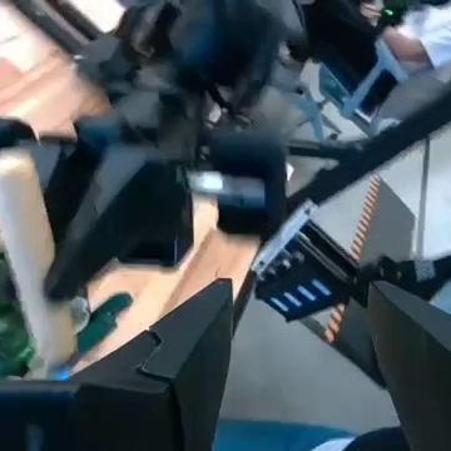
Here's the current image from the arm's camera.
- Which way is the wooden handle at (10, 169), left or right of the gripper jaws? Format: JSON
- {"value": "left"}
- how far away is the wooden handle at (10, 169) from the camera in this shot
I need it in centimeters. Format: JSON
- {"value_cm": 14.9}
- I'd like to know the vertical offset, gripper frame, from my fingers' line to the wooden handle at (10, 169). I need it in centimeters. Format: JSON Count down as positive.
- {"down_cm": -2.5}
